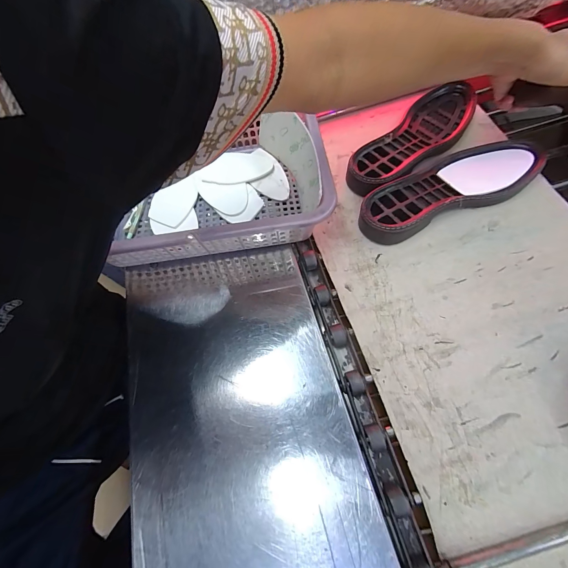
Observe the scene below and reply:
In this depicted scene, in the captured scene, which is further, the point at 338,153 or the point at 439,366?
the point at 338,153

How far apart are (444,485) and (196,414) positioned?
25.9 cm

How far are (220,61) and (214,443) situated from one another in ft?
1.07

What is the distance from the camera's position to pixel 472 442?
12.09 inches

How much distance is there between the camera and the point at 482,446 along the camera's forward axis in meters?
0.31

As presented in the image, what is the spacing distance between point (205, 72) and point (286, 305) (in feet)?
0.83

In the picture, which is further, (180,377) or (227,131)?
(180,377)

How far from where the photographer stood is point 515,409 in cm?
31.6

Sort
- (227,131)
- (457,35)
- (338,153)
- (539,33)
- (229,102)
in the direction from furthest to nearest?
(338,153)
(539,33)
(457,35)
(227,131)
(229,102)

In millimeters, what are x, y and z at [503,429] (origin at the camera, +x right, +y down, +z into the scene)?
(223, 148, 310)

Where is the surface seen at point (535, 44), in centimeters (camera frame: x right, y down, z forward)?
(24.1, -23.1, 28.3)

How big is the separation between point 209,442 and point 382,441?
0.18 metres

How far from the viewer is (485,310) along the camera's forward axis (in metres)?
0.36

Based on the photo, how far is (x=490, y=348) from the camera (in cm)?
34.0

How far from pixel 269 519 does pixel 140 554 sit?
120 mm

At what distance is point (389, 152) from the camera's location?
446 mm

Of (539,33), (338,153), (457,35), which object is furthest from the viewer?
(338,153)

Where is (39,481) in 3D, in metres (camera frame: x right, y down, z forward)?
(-0.309, 0.249, 0.365)

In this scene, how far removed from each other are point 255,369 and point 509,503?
275 mm

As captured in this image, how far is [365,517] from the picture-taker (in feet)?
0.91

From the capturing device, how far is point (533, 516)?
288 mm

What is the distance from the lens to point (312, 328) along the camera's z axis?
13.53 inches

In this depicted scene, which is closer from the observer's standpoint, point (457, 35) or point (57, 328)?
point (457, 35)
